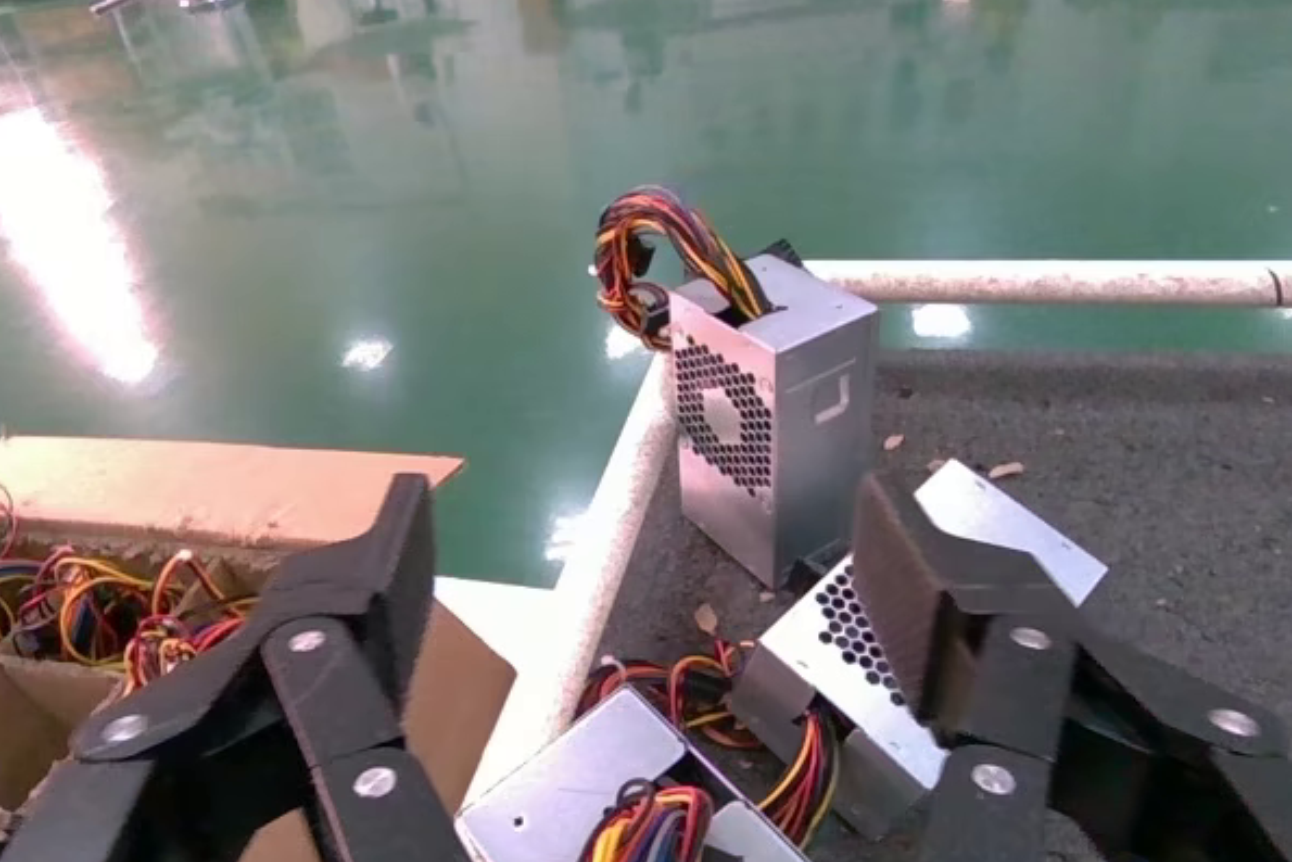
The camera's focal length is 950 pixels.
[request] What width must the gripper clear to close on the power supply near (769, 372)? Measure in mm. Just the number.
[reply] 103
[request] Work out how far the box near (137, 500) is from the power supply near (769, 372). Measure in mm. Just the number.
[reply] 393
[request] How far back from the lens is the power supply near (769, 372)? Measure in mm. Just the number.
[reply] 454
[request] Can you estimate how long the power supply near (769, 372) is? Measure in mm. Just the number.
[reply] 183
